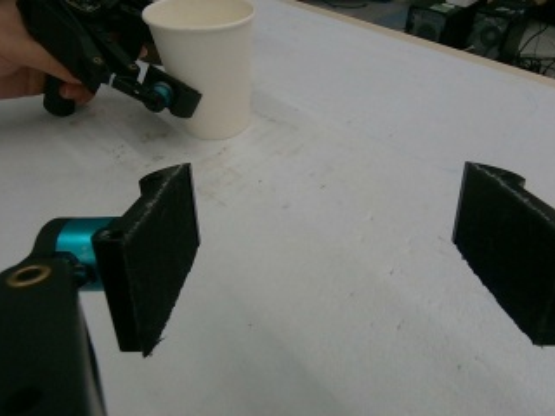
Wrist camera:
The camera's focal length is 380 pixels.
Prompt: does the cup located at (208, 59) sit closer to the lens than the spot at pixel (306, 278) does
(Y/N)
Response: N

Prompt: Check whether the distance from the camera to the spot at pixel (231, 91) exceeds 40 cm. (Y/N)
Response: N

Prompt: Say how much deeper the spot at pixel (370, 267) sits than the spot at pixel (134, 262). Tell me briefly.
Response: 13.7 cm farther.

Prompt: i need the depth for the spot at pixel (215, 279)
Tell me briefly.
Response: Depth: 21.1 cm.

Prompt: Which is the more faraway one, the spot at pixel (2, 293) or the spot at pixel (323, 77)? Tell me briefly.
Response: The spot at pixel (323, 77) is farther.

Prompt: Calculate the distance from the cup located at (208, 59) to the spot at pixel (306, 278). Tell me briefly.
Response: It's about 16.2 cm.

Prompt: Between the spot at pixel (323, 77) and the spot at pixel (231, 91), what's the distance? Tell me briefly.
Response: I'd say 13.8 cm.

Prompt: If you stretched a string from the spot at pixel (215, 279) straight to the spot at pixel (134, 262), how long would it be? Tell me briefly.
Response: ~13.7 cm

